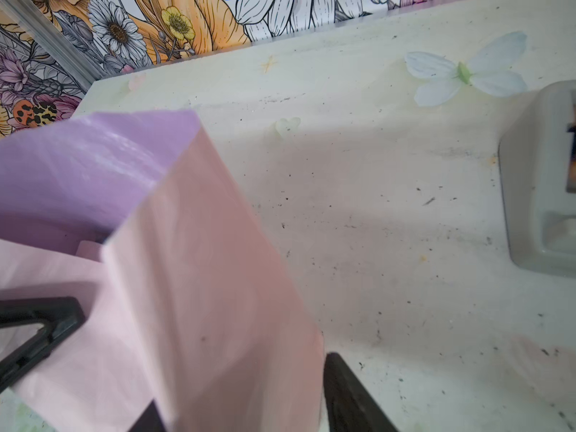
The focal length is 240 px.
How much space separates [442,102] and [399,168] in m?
0.08

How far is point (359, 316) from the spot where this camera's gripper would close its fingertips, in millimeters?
134

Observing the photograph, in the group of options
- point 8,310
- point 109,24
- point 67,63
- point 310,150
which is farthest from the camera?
point 67,63

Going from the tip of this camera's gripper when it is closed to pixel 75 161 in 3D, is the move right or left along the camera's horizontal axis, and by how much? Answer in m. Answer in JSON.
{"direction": "left", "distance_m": 0.075}

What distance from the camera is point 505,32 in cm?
28.7

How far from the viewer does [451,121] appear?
0.26 meters

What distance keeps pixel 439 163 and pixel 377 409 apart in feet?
0.76

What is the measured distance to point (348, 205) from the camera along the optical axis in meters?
0.25

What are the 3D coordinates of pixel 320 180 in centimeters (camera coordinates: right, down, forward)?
(3.4, -3.5, 27.1)

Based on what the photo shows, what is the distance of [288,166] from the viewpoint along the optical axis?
0.29m

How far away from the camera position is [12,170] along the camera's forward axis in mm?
90

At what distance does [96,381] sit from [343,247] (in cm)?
19.8

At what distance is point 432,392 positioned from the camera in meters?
0.17

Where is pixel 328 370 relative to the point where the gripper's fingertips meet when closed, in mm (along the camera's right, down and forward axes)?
(25, -5, -8)

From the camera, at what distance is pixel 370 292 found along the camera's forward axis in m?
0.21

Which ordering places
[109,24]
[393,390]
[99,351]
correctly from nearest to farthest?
[99,351] → [393,390] → [109,24]

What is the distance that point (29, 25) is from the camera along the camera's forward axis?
510 mm

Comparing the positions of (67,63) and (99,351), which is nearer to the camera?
(99,351)

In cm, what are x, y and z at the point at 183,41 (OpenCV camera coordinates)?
(-21.9, -33.7, 49.8)

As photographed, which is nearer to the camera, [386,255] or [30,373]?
[30,373]

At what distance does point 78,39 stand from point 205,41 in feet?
1.14

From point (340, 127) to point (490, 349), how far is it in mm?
230

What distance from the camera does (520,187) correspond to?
0.642 ft

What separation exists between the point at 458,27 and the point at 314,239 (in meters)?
0.29

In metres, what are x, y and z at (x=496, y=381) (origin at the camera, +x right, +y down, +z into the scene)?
(0.134, 0.101, 0.167)

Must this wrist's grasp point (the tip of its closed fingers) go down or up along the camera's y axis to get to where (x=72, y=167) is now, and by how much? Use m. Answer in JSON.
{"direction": "up", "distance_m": 0.074}
